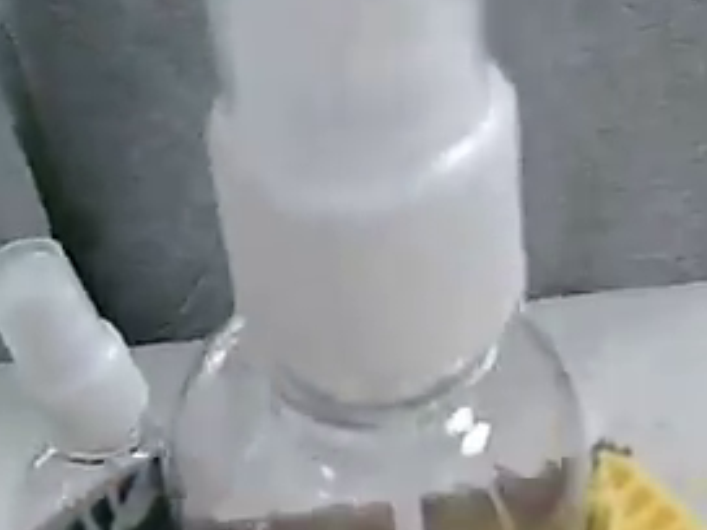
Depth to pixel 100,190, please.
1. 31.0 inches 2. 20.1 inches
2. 20.1 inches
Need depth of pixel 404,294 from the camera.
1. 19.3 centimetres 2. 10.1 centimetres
2. 10.1 centimetres
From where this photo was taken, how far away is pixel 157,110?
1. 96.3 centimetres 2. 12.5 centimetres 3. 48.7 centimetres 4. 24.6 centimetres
3. 48.7 centimetres
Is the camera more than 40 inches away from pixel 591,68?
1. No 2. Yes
1. No
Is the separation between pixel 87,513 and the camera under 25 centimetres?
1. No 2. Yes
2. Yes
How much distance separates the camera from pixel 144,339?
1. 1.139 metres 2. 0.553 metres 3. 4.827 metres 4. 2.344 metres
2. 0.553 metres
